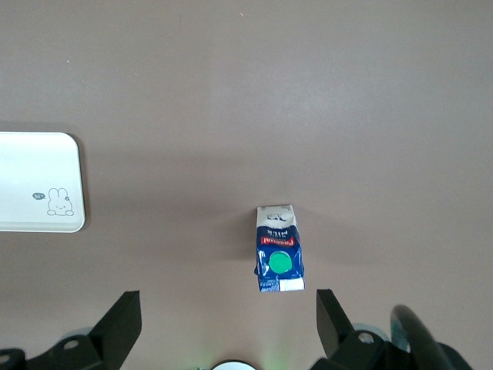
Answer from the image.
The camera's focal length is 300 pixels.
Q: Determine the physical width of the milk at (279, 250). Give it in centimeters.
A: 7.0 centimeters
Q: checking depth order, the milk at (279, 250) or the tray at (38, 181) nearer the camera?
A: the milk
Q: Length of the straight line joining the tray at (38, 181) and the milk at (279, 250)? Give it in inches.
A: 21.2 inches
